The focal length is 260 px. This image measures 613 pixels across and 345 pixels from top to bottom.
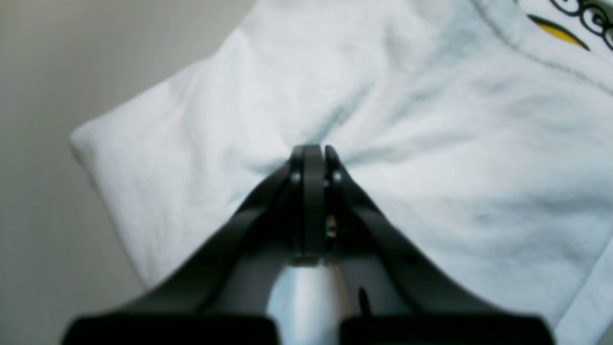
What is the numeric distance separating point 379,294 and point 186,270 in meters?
0.05

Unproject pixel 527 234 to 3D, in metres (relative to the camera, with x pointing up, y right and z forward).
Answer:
(-0.030, 0.109, 0.130)

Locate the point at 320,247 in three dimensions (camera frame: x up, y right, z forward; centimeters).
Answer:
(-2.8, 0.3, 10.2)

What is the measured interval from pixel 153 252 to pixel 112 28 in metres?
0.17

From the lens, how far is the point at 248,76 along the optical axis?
0.16 m

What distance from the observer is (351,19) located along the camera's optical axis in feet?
0.53

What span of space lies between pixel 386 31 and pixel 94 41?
0.21 metres

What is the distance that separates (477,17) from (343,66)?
0.09m

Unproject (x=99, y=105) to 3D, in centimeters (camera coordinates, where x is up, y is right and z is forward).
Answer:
(4.6, -13.9, 16.9)

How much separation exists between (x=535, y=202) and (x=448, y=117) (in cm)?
6.2

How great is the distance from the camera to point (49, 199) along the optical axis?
155mm

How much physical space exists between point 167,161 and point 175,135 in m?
0.02

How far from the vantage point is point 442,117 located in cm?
15.0

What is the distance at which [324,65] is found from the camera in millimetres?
161

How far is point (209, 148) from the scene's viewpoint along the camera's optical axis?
0.494 feet

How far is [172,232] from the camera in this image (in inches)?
5.62

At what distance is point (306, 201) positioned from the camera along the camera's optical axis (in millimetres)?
99

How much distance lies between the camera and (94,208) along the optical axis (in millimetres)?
150
